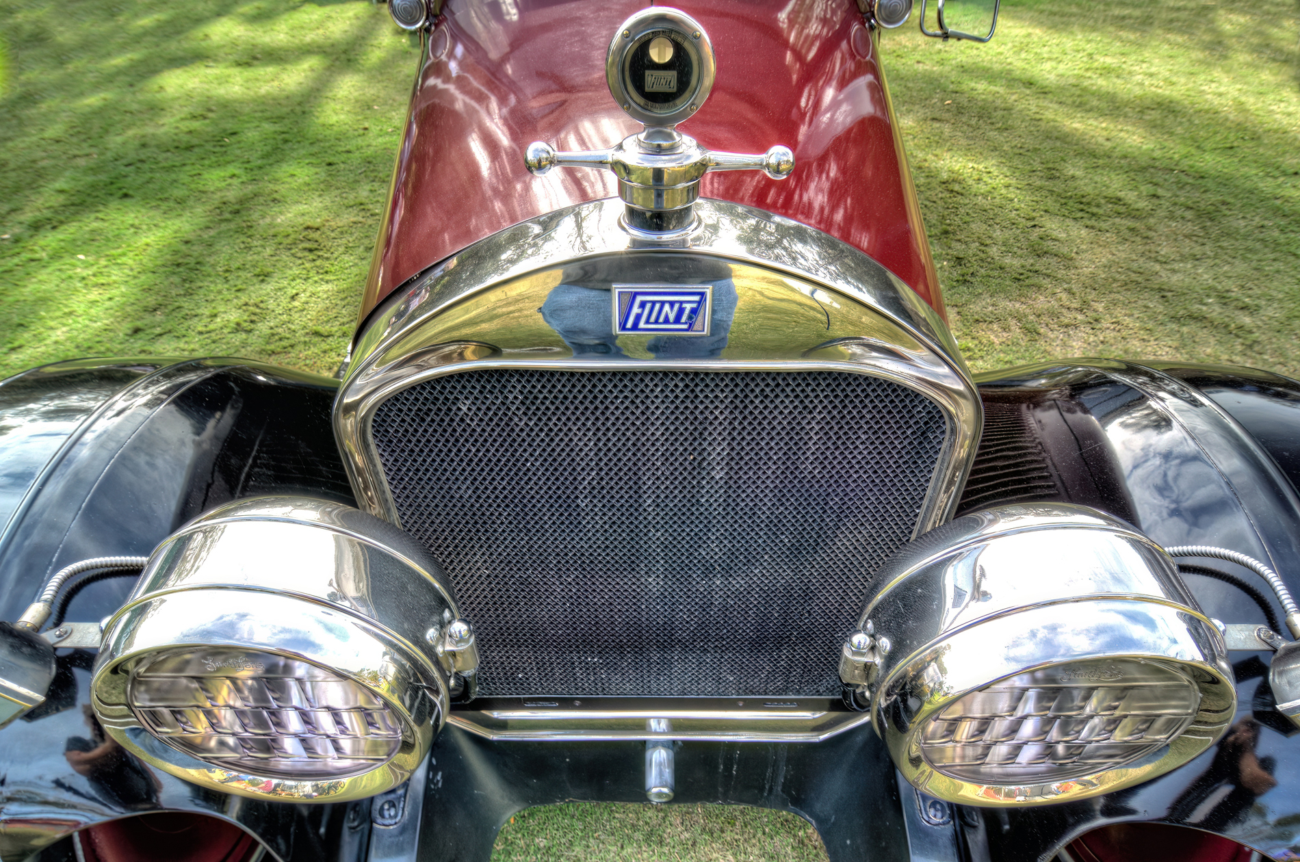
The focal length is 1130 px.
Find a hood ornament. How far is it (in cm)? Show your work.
Pixel: (659, 103)
Edge pixels: (659, 7), (659, 233)
Apparent size = 233 - 7 = 226 px
Actual size ≈ 17.0 cm
Depth = focal length × actual size / apparent size = 1130 × 17.0 / 226 = 85.0 cm
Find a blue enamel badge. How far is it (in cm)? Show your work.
Pixel: (662, 310)
Edge pixels: (614, 311), (710, 308)
Apparent size = √((710 - 614)² + (311 - 308)²) = 96 px
Actual size ≈ 7.2 cm
Depth = focal length × actual size / apparent size = 1130 × 7.2 / 96 = 84.8 cm
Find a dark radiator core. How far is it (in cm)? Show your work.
Pixel: (661, 522)
Edge pixels: (399, 514), (914, 522)
Apparent size = √((914 - 399)² + (522 - 514)²) = 515 px
Actual size ≈ 43.6 cm
Depth = focal length × actual size / apparent size = 1130 × 43.6 / 515 = 95.7 cm
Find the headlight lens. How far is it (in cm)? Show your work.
Pixel: (1061, 723)
Edge pixels: (921, 746), (1199, 697)
Apparent size = √((1199 - 921)² + (746 - 697)²) = 282 px
Actual size ≈ 20.7 cm
Depth = focal length × actual size / apparent size = 1130 × 20.7 / 282 = 82.9 cm
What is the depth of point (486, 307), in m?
0.87
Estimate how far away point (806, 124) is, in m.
1.26
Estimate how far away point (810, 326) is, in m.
0.87
